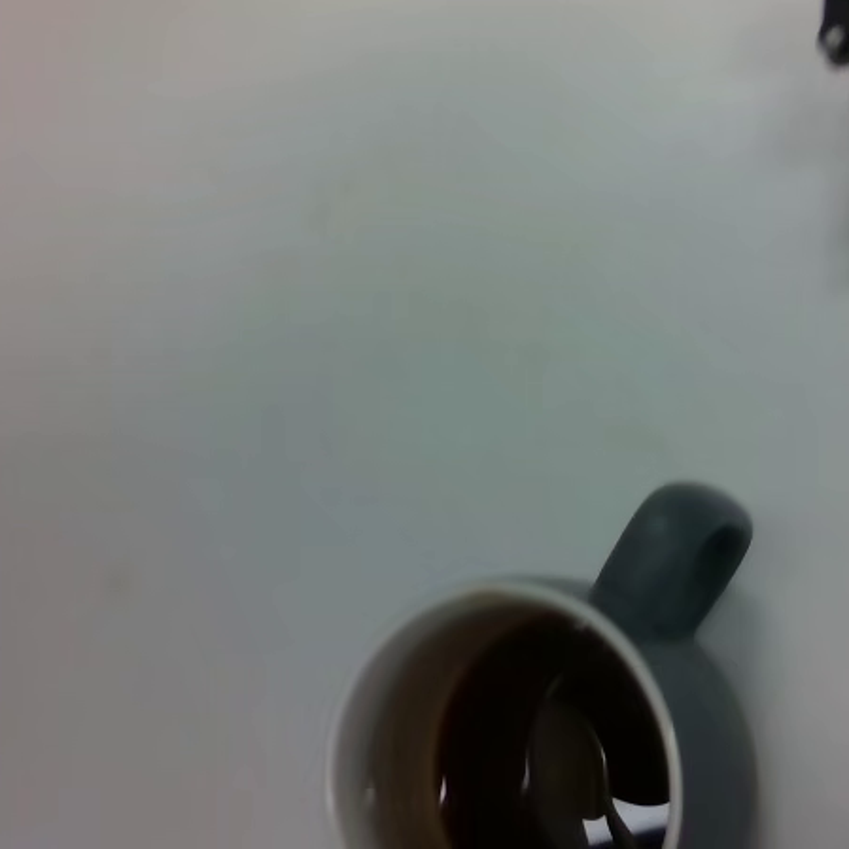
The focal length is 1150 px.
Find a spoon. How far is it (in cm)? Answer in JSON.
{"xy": [566, 759], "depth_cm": 30.6}
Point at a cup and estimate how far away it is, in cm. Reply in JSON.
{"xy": [689, 753], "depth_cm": 23.4}
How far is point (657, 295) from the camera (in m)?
0.344
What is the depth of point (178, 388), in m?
0.402
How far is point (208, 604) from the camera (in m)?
0.376
